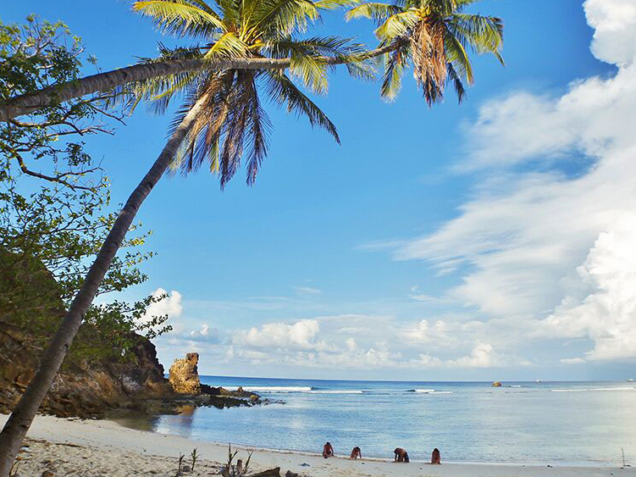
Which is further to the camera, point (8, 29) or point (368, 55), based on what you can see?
point (368, 55)

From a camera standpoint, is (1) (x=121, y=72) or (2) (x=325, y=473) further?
(2) (x=325, y=473)

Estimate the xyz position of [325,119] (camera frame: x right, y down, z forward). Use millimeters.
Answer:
(206, -3190, 11650)

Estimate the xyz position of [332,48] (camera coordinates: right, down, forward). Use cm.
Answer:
(34, -450, 1035)

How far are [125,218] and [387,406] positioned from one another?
4413 centimetres

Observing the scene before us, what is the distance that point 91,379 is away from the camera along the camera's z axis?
2421 centimetres

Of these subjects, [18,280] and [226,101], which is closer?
[18,280]

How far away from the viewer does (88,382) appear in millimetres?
23472

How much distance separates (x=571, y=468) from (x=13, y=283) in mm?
14828

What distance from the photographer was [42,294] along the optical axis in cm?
627

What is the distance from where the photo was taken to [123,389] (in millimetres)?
29084

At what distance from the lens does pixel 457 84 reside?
599 inches

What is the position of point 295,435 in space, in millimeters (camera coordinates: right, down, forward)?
(-1147, 10272, 22756)

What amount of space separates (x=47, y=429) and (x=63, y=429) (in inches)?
30.8

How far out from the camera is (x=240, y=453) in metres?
13.9

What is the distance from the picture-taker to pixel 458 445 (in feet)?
64.8

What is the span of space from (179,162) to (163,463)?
287 inches

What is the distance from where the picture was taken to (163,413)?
27.3 m

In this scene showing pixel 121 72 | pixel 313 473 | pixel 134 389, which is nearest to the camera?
pixel 121 72

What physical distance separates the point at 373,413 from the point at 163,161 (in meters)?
33.9

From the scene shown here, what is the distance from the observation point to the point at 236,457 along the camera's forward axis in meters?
12.3

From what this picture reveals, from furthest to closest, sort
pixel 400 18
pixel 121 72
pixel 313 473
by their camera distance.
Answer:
pixel 400 18
pixel 313 473
pixel 121 72

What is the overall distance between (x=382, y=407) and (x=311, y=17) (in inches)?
1650
